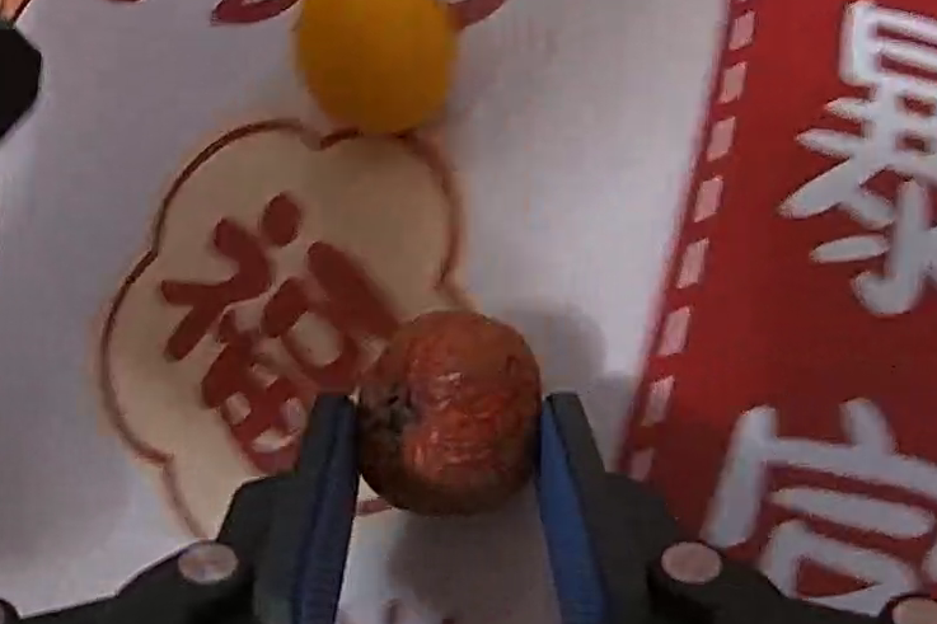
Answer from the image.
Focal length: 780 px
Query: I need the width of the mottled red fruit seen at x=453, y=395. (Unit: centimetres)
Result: 2.7
